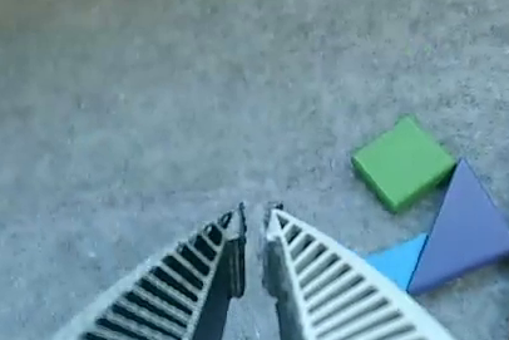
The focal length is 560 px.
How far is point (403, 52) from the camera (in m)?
0.291
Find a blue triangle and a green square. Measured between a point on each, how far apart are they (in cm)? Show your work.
Blue triangle: at (464, 225), depth ≈ 23.1 cm
Green square: at (403, 161), depth ≈ 25.3 cm
Difference in the image plane ≈ 3.2 cm
Depth difference = 25.3 − 23.1 = 2.2 cm
Total distance = √(difference in the image plane² + depth difference²) = √(3.2² + 2.2²) = 3.9 cm
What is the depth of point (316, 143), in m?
0.279
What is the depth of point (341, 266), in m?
0.101
